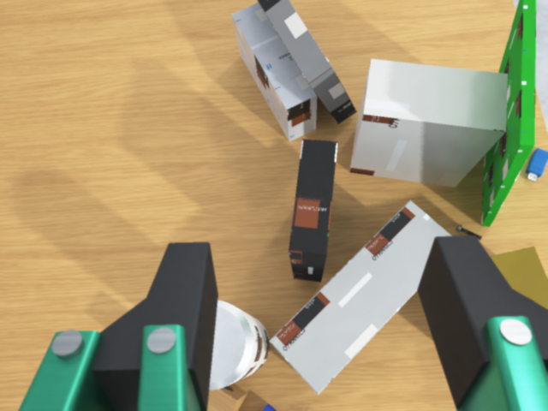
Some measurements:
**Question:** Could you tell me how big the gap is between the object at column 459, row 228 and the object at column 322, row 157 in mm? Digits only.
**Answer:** 119

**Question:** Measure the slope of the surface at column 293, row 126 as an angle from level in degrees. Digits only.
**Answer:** 90

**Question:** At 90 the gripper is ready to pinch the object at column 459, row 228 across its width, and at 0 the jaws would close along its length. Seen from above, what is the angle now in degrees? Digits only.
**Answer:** 29

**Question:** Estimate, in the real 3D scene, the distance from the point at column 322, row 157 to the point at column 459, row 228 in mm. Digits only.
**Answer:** 174

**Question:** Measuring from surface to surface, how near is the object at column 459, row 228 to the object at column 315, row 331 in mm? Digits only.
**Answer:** 38

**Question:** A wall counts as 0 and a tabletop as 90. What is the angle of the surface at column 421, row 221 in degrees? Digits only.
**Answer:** 90

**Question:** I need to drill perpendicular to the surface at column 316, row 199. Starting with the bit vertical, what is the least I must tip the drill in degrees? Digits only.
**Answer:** 0

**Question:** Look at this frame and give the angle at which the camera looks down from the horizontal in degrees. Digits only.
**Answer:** 72

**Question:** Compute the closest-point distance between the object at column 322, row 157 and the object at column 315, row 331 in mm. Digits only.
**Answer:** 10

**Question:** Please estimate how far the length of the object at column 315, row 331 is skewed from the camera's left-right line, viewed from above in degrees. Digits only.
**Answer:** 44

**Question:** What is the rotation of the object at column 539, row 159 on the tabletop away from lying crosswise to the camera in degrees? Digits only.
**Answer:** 62

